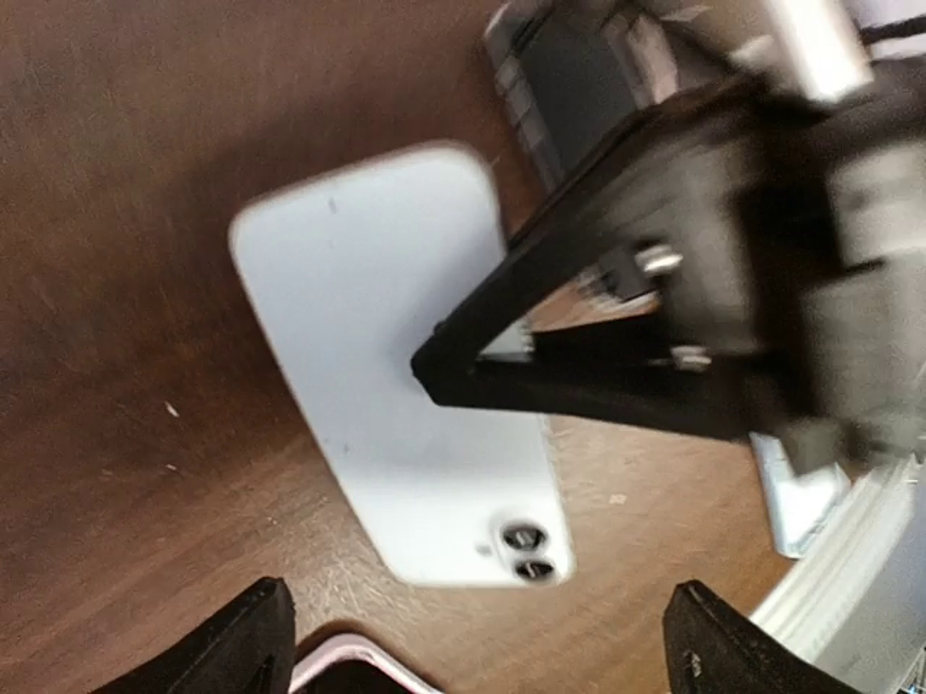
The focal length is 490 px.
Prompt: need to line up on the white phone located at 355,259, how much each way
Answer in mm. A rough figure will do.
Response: I'd say 31mm left and 62mm up.

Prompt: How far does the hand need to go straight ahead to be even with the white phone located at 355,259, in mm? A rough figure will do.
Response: Approx. 50mm.

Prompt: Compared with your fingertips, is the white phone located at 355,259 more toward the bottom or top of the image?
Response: The white phone located at 355,259 is closer to the top edge than the fingertips.

